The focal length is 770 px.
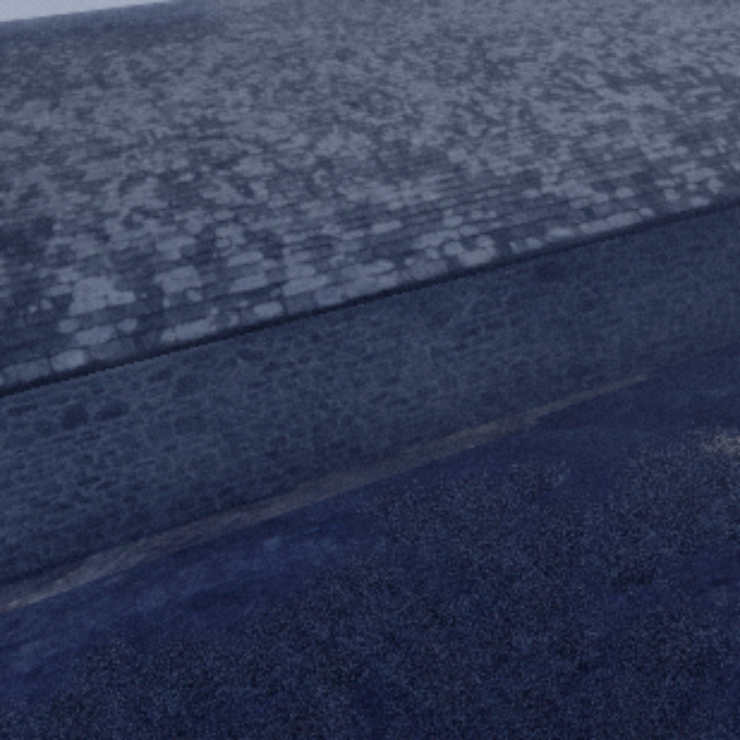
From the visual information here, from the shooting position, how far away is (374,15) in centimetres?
1779

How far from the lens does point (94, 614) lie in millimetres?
10071

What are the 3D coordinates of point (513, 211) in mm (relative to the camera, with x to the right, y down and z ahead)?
(2668, -2876, 14077)

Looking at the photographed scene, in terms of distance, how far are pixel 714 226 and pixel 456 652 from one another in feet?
37.5

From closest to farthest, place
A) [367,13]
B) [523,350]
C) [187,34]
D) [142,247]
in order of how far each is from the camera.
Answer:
[142,247] → [523,350] → [187,34] → [367,13]

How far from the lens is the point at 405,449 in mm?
13575

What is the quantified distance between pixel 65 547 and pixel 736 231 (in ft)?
44.4

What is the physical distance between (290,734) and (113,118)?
1225cm

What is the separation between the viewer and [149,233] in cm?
1322

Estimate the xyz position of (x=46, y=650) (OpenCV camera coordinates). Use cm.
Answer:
(-393, 344, 943)

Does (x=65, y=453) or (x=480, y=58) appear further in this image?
(x=480, y=58)

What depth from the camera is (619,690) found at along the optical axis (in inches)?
233

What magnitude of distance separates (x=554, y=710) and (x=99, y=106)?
13547 millimetres

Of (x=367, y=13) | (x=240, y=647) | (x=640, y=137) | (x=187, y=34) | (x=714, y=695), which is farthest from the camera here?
(x=367, y=13)

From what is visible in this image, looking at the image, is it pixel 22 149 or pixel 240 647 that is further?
pixel 22 149

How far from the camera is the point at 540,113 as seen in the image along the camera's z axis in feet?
51.9

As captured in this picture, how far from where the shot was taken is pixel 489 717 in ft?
20.1

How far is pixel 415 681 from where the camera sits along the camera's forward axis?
6808 mm

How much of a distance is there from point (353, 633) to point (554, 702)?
265cm

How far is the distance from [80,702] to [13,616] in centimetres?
377

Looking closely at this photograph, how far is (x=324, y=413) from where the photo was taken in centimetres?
1301

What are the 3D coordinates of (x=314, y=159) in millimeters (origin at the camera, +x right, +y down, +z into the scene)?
(-989, -3906, 14558)

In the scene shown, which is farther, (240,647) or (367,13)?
(367,13)
